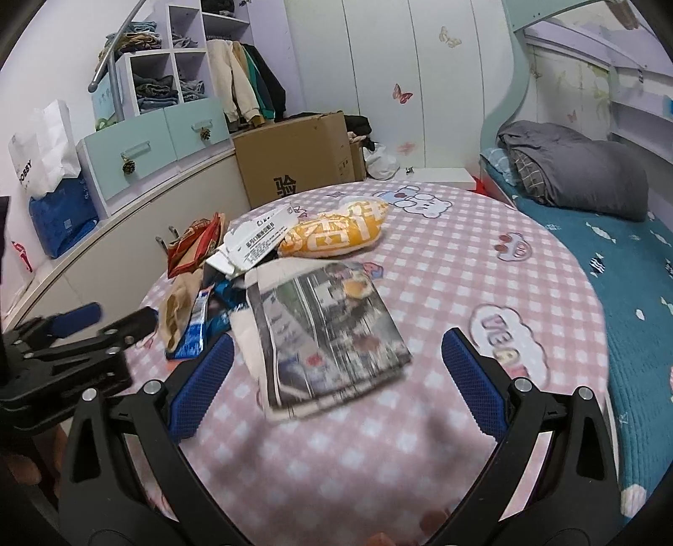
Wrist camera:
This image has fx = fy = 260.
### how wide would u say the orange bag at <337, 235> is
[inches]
Approximately 2.1 in.

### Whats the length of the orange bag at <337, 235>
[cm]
around 12.9 cm

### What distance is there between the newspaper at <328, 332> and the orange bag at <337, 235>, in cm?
Best guess: 12.9 cm.

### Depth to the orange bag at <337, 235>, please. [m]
Maybe 0.280 m.

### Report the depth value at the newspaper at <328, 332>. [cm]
About 17.5 cm from the camera.

